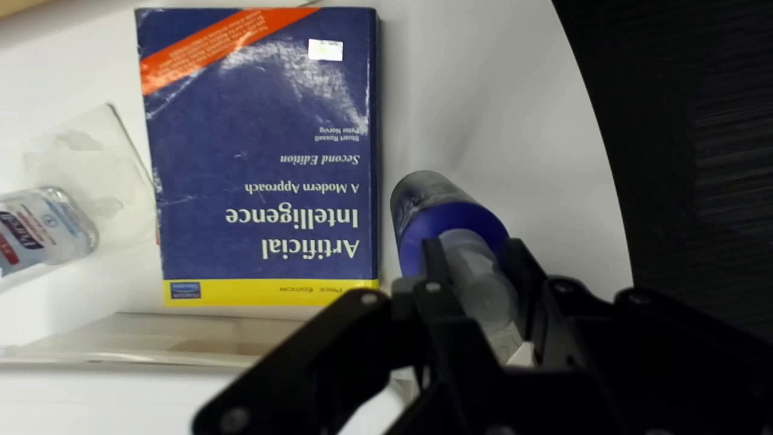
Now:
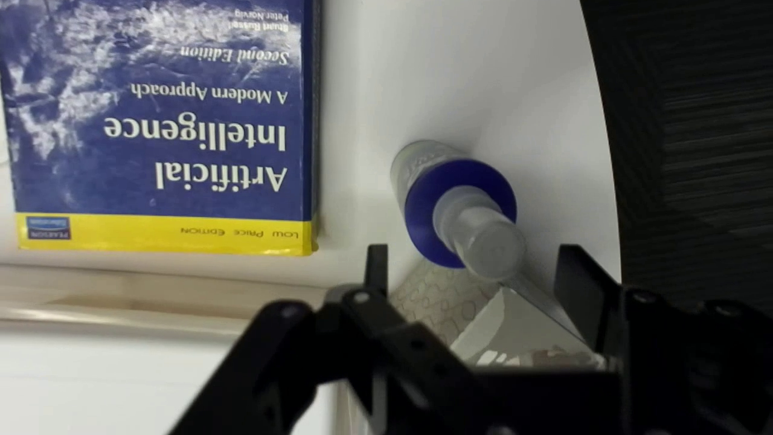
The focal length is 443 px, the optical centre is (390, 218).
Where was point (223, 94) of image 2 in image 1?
[311, 188]
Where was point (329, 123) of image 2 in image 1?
[387, 198]
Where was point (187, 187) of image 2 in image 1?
[285, 257]
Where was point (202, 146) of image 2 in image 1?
[296, 226]
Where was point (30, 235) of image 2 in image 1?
[172, 296]
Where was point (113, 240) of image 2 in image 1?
[232, 297]
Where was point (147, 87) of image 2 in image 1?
[256, 186]
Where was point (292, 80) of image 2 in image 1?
[362, 174]
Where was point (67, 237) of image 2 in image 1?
[198, 296]
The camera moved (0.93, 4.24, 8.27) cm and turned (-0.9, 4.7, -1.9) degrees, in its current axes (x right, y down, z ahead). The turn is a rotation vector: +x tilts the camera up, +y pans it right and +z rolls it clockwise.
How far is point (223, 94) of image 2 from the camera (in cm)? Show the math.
In image 1: (311, 188)
Lens distortion: small
Without the rotation = (311, 188) rotated by (0.9, -4.7, 1.9) degrees = (274, 177)
Disparity in y = 177 - 94 = 83 px
Pixels from centre = 177 - 218 = -41 px
Depth = (focal length * move down - pixels from centre * move ahead) / disparity = (443 * 4.24 - (-41) * 8.27) / 83 = (1878.32 - (-339.07)) / 83 = 2217.39 / 83 = 26.7 cm
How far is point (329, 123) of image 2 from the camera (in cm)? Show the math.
In image 1: (387, 198)
Lens distortion: small
Without the rotation = (387, 198) rotated by (0.9, -4.7, 1.9) degrees = (351, 190)
Disparity in y = 190 - 123 = 67 px
Pixels from centre = 190 - 218 = -28 px
Depth = (focal length * move down - pixels from centre * move ahead) / disparity = (443 * 4.24 - (-28) * 8.27) / 67 = (1878.32 - (-231.56)) / 67 = 2109.88 / 67 = 31.5 cm
